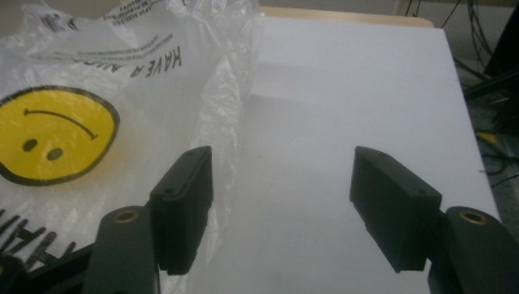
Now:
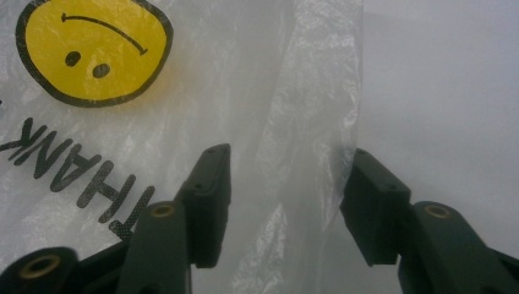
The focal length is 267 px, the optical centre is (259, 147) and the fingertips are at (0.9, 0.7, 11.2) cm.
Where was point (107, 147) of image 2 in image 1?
[52, 220]
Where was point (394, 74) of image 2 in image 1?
[295, 144]
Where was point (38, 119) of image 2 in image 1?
out of view
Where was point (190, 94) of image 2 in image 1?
[128, 171]
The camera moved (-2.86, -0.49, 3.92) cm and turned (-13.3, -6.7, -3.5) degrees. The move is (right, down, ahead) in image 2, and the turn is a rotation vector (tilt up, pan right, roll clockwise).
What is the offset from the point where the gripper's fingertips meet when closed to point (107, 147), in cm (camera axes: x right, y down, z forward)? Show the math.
Same point in image 1: (52, 220)
Lens distortion: small
Corrected for the turn = (52, 220) rotated by (13.3, 6.7, 3.5) degrees = (101, 143)
Disparity in x = 101 − 107 = -6 px, too small to triangulate
Estimated depth ≈ 16.9 cm
Right of the camera = (x − centre x) × depth / focal length = (107 − 259) × 16.9 / 267 = -9.6 cm
Down from the camera = (y − centre y) × depth / focal length = (147 − 147) × 16.9 / 267 = 0.0 cm
Offset = (right, down, depth) − fingertips = (-9.6, 0.0, 16.9) − (0.9, 0.7, 11.2) = (-10.5, -0.7, 5.7) cm
Would the fingertips close on that exact spot? no
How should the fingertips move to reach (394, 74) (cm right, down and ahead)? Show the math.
Same point in image 1: (295, 144)
Lens distortion: small
Corrected for the turn = (295, 144) rotated by (13.3, 6.7, 3.5) degrees = (331, 83)
Disparity in x = 331 − 394 = -63 px
Pixels from centre = 331 − 259 = 72 px
Depth = (focal length × move right − pixels from centre × move ahead) / disparity = (267 × (-2.86) − 72 × 3.92) / (-63) = (-763.62 − 282.24) / (-63) = -1045.86 / (-63) = 16.6 cm
Right of the camera ≈ 8.5 cm
Down from the camera ≈ -4.6 cm
Offset = (right, down, depth) − fingertips = (8.5, -4.6, 16.6) − (0.9, 0.7, 11.2) = (7.6, -5.3, 5.4) cm
Would the fingertips close on that exact spot? no
